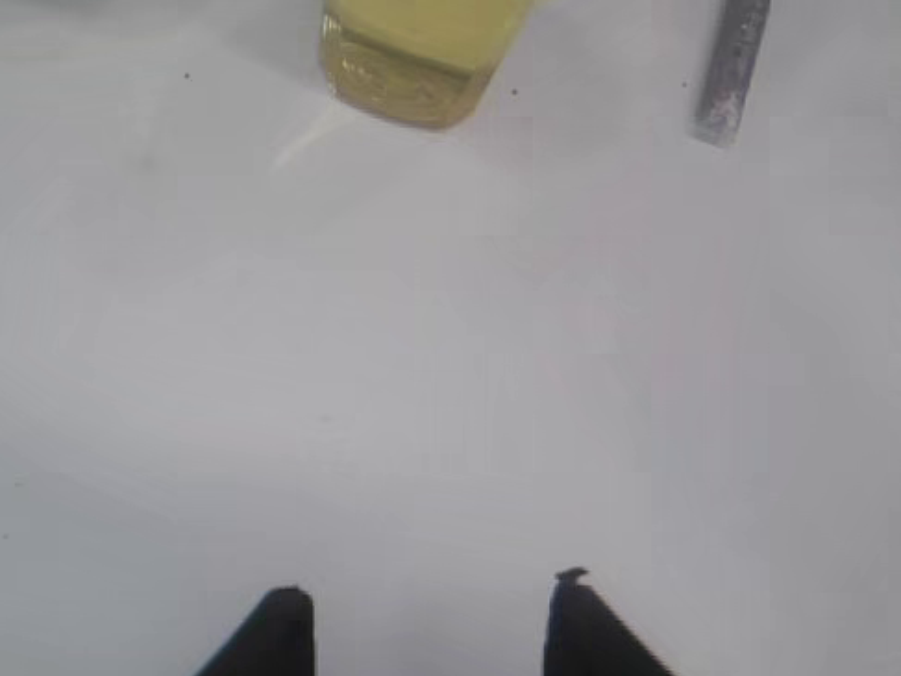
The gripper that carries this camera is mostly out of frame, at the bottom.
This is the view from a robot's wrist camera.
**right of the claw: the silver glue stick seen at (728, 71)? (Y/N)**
Y.

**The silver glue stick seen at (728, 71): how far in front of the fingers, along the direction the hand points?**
About 26 cm.

